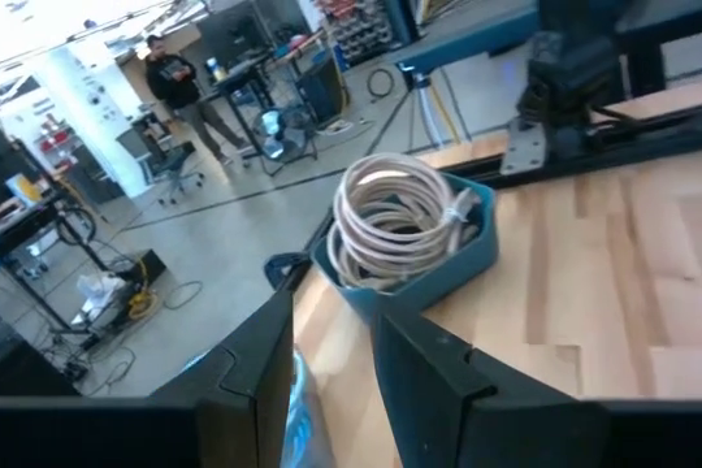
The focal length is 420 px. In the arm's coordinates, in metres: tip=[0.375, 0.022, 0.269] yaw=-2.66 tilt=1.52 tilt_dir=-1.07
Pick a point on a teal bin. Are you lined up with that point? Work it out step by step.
Teal bin: pixel (421, 293)
Where the gripper would land if it went straight down: below the image
Gap right in the image: about 0.047 m
Gap up in the image: about 0.301 m
Image right, in the arm's axes = (cos(yaw), sin(yaw)) = (cos(-2.66), sin(-2.66)) = (-0.886, -0.463)
Image up, in the arm's axes = (-sin(yaw), cos(yaw)) = (0.463, -0.886)
Move = gap right * image right + gap up * image up = 0.047 * (-0.886, -0.463) + 0.301 * (0.463, -0.886) = (0.098, -0.288) m
Target = tip + move = (0.375, 0.022) + (0.098, -0.288) = (0.473, -0.266) m
Length of the move = sqrt(0.098^2 + (-0.288)^2) = 0.304 m
Lined up (within 0.02 m)? 0.304 >= 0.02, so no
